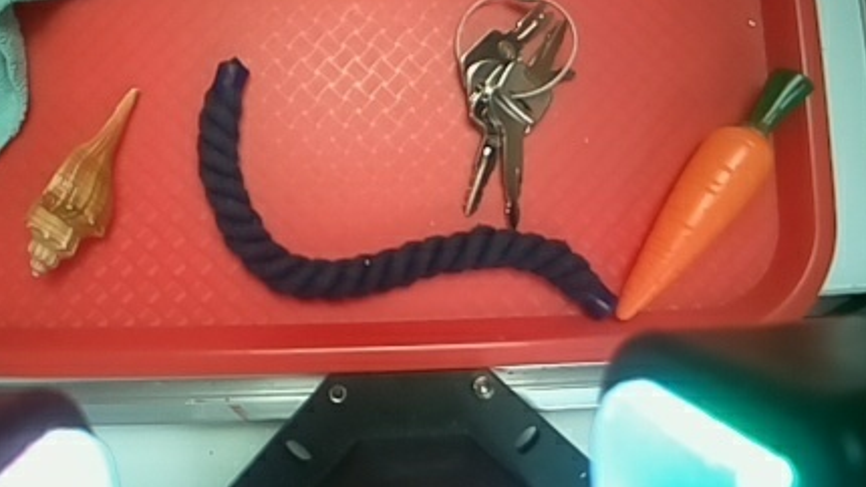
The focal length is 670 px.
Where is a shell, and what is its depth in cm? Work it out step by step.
Pixel: (81, 192)
Edge pixels: (60, 166), (112, 201)
Apparent span = √((112 - 60)² + (201 - 166)²) = 63 px
True span ≈ 2.4 cm
Distance from the camera = focal length · true span / apparent span = 670 · 2.4 / 63 = 25.5 cm
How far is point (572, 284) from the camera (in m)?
0.281
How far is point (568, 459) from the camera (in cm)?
26.4
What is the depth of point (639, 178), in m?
0.293
